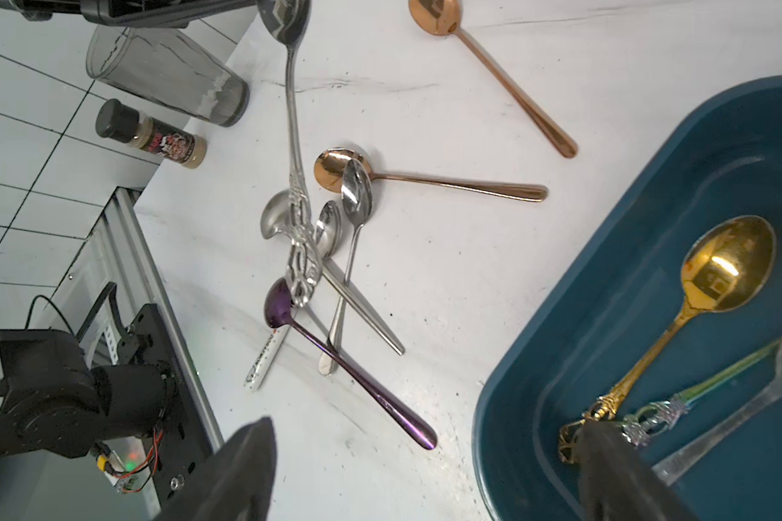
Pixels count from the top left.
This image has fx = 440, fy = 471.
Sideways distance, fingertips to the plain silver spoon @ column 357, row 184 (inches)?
Left: 2.3 in.

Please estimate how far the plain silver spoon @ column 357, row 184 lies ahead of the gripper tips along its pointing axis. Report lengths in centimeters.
27.6 cm.

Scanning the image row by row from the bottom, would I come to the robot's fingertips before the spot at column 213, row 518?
No.

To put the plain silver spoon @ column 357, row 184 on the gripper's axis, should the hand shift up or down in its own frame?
Down.

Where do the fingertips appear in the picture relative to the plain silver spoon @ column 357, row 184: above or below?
Below.

